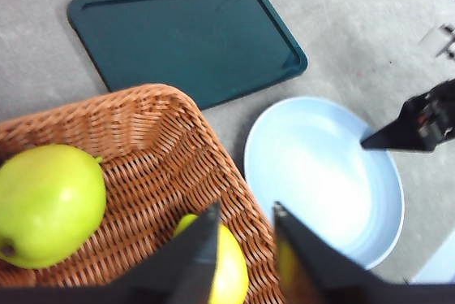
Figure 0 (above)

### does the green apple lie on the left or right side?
left

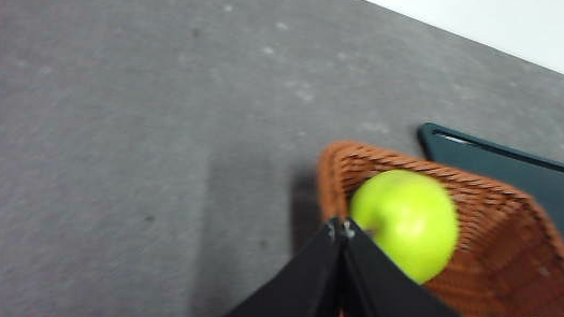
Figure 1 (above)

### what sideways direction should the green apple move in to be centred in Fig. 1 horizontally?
left

